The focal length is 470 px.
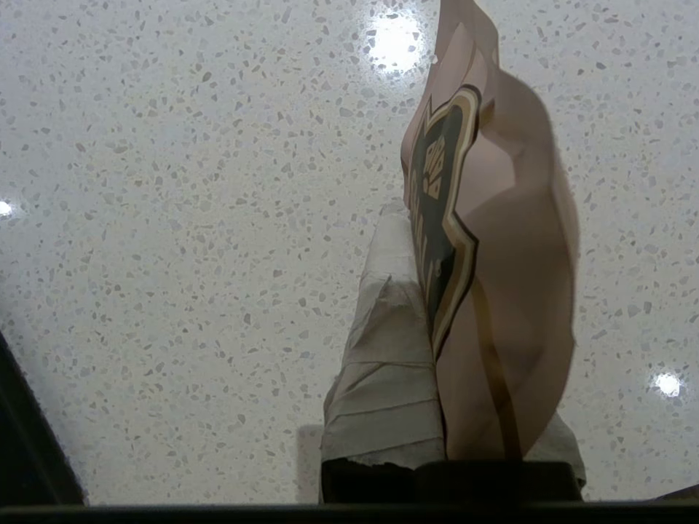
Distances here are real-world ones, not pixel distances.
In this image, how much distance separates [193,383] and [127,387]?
0.03 m

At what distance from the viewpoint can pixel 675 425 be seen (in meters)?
0.20

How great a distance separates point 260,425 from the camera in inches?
8.45

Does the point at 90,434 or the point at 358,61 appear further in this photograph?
the point at 90,434

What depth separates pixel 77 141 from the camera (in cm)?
20.8

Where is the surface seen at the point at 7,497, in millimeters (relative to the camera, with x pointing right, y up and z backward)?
(-155, -107, -223)

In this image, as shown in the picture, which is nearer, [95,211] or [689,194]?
[689,194]

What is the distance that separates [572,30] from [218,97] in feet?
0.48

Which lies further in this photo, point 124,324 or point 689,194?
point 124,324

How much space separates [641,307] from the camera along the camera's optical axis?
191mm

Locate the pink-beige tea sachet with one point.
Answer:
[510,240]

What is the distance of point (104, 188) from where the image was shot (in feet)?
0.69

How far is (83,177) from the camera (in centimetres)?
20.9

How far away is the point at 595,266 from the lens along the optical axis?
191 millimetres

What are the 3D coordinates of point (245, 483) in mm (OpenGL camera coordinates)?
(-47, -102, -219)

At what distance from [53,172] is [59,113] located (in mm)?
25

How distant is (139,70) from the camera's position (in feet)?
0.66

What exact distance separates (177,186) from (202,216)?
17 mm
